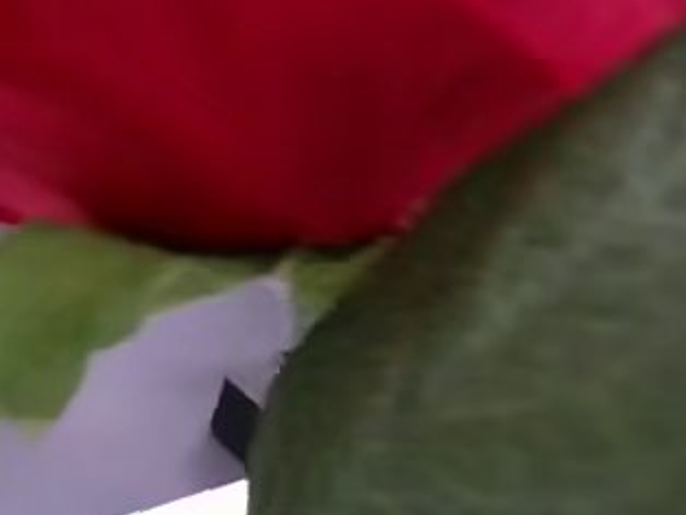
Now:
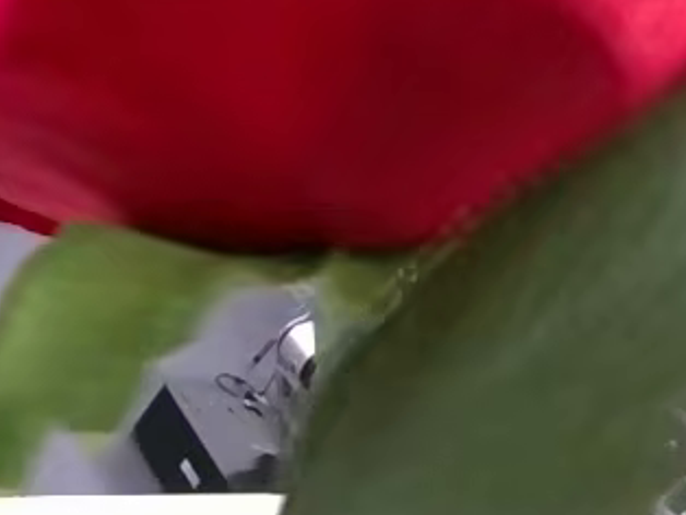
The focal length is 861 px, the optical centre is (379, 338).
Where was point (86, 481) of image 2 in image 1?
[180, 488]
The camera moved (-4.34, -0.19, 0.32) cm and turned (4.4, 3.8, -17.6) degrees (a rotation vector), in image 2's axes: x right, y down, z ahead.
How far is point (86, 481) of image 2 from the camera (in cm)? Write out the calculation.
In image 1: (180, 488)
Lens distortion: small
Without the rotation = (180, 488) rotated by (-4.4, -3.8, 17.6) degrees = (69, 481)
Disparity in x = 69 - 86 = -17 px
Pixels from centre = 69 - 379 = -310 px
Depth = (focal length × move right - pixels from centre × move ahead) / disparity = (861 × (-4.34) - (-310) × 0.32) / (-17) = (-3736.74 - (-99.2)) / (-17) = -3637.54 / (-17) = 214.0 cm
